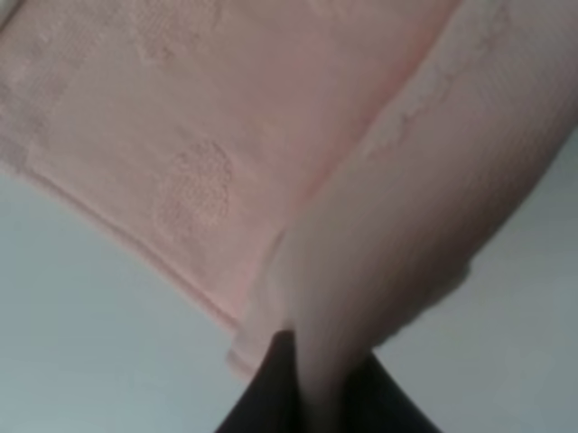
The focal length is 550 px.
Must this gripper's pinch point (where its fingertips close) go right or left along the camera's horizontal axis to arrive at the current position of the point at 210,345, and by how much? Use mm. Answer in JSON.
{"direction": "left", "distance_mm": 33}

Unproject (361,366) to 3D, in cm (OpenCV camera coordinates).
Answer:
(1.2, 2.7, 10.0)

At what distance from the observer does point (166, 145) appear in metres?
0.181

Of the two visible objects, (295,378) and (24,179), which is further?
(24,179)

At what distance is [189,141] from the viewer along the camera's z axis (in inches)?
7.08

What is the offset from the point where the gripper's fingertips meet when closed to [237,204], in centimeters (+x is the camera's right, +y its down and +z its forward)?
(-2.2, -3.5, 5.6)

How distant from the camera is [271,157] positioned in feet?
0.577

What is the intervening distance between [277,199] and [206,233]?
0.087ft

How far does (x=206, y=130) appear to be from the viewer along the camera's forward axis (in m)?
0.178

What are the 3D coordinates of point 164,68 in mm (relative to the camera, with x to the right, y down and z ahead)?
(-42, -49, 178)

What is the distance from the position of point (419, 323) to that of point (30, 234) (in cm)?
14.1

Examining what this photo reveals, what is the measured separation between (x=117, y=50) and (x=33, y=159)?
0.157 ft

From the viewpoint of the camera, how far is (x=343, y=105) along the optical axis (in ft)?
0.564

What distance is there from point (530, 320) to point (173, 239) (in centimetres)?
12.7

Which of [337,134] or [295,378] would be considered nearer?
[295,378]

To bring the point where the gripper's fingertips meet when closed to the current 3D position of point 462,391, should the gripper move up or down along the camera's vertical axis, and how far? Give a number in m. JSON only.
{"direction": "down", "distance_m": 0.030}

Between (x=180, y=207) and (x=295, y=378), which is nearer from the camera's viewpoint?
(x=295, y=378)

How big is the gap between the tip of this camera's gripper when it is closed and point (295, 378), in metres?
0.025

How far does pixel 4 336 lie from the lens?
7.63 inches

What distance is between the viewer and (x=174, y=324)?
194 millimetres

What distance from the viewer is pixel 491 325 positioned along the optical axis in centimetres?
19.4

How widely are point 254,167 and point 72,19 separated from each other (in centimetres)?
8.1

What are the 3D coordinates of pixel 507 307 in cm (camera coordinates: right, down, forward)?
(7.5, 3.1, 19.4)

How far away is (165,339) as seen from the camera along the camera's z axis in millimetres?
194
